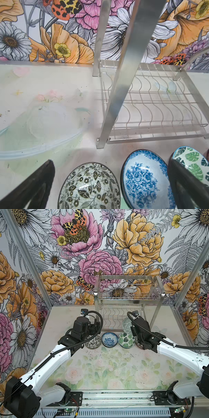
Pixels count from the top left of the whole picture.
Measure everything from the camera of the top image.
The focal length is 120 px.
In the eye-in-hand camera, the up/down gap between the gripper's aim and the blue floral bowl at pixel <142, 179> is 0.20 metres down.
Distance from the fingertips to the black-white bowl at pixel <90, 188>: 0.23 metres.
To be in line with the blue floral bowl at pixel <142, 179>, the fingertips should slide 0.08 metres right.
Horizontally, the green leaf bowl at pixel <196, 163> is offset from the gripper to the right.
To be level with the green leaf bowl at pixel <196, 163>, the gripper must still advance 0.14 metres.
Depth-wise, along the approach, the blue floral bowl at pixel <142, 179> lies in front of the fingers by 0.11 metres.
